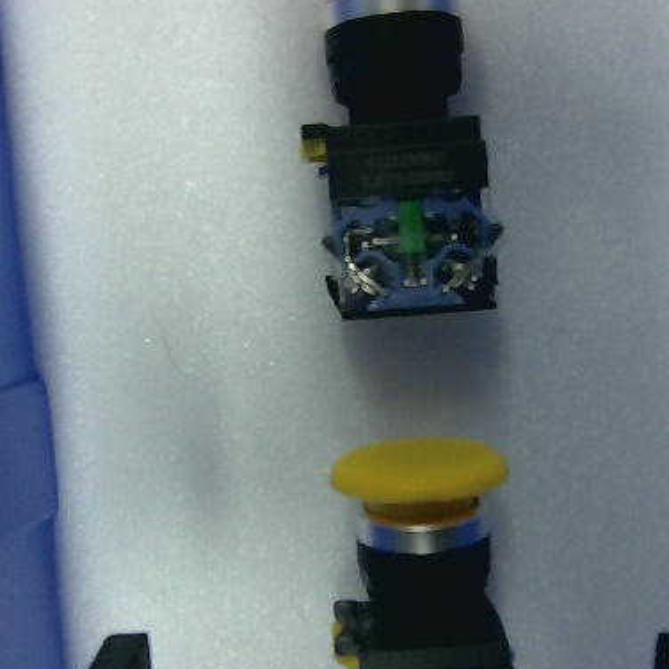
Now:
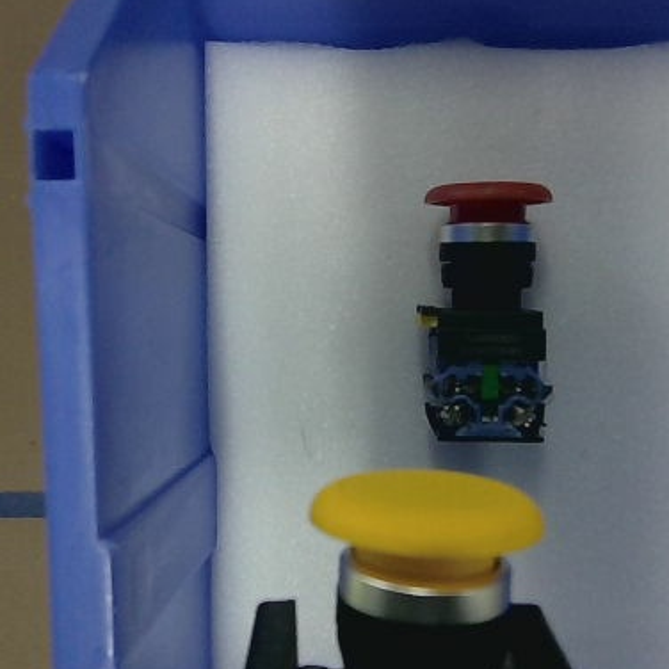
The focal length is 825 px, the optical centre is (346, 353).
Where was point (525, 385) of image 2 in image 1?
[463, 227]
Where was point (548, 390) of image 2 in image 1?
[497, 232]
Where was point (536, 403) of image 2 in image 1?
[481, 254]
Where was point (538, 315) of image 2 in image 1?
[472, 121]
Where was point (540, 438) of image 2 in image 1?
[491, 303]
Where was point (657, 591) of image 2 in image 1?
out of view
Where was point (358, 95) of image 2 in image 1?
out of view
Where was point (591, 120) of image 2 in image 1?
out of view
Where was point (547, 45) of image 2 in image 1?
out of view
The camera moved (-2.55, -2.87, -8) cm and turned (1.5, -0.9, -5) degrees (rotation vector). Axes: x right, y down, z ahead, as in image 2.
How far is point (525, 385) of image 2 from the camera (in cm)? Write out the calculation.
Same point in image 1: (463, 227)
Lens distortion: small
Corrected for the turn = (463, 227) rotated by (-1.5, 0.9, 5) degrees = (485, 260)
Disparity in y = 260 - 385 = -125 px
Pixels from centre = 260 - 353 = -93 px
Depth = (focal length × move down - pixels from centre × move ahead) / disparity = (825 × (-2.87) - (-93) × (-8)) / (-125) = (-2367.75 - 744) / (-125) = -3111.75 / (-125) = 24.9 cm
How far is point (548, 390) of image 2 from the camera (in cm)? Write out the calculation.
Same point in image 1: (497, 232)
Lens distortion: small
Corrected for the turn = (497, 232) rotated by (-1.5, 0.9, 5) degrees = (519, 268)
Disparity in y = 268 - 390 = -122 px
Pixels from centre = 268 - 353 = -85 px
Depth = (focal length × move down - pixels from centre × move ahead) / disparity = (825 × (-2.87) - (-85) × (-8)) / (-122) = (-2367.75 - 680) / (-122) = -3047.75 / (-122) = 25.0 cm
